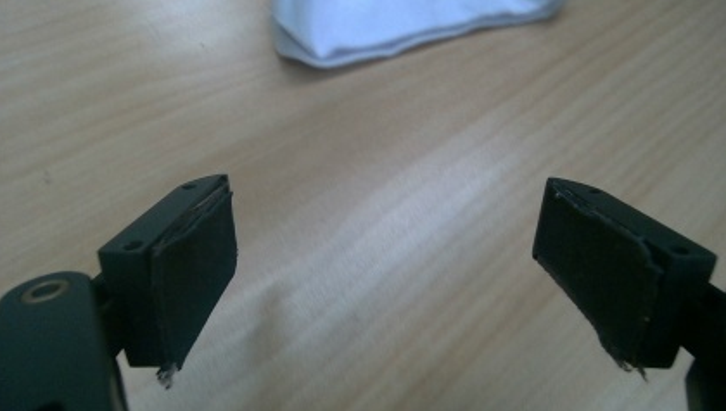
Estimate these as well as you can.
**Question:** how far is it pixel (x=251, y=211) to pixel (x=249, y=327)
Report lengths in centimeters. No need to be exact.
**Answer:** It's about 4 centimeters.

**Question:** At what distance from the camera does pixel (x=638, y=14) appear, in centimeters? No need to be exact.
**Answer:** Depth: 23 centimeters.

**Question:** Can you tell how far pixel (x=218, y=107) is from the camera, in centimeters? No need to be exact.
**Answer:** It's roughly 17 centimeters from the lens.

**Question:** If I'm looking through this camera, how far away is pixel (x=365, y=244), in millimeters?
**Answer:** Somewhere near 147 millimeters.

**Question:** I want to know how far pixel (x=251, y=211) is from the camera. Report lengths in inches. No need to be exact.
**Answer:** 6 inches, roughly.

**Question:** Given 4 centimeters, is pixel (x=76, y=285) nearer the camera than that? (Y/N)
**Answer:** N

